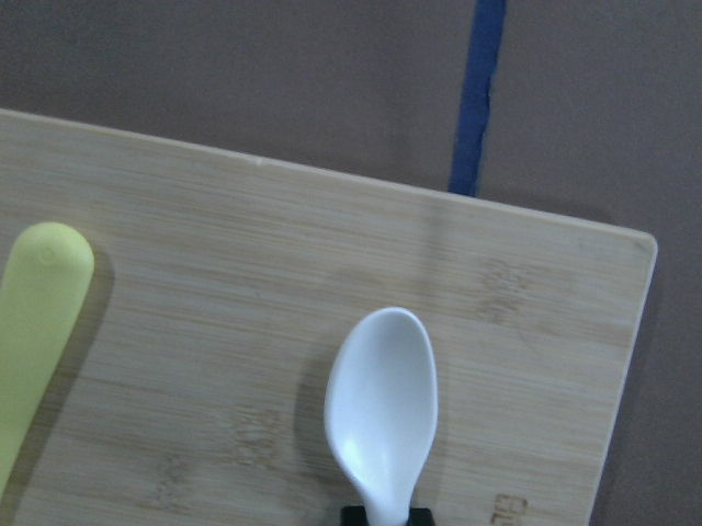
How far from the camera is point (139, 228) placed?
0.148m

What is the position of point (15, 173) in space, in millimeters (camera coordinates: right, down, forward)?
(-96, -27, 146)

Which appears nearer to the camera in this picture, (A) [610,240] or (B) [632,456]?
(A) [610,240]

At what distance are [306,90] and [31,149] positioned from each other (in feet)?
0.268

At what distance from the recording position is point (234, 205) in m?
0.147

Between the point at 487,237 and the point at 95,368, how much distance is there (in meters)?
0.122

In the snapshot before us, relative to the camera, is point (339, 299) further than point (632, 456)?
No

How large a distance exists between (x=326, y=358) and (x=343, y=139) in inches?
2.67

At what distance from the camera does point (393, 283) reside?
0.149m

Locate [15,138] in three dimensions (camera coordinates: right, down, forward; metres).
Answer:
(-0.096, -0.037, 0.145)

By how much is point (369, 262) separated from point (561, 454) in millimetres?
82

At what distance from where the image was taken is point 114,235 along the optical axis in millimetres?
148

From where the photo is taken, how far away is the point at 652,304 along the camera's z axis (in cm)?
16.5

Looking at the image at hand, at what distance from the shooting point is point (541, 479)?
0.507 ft

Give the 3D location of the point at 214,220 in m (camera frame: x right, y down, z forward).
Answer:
(-0.040, -0.013, 0.148)

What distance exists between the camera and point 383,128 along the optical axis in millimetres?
160

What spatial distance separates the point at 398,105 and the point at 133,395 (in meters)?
0.119

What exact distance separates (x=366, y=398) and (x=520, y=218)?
0.067 meters

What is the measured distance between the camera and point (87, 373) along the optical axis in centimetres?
15.1

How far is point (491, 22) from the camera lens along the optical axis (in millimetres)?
157
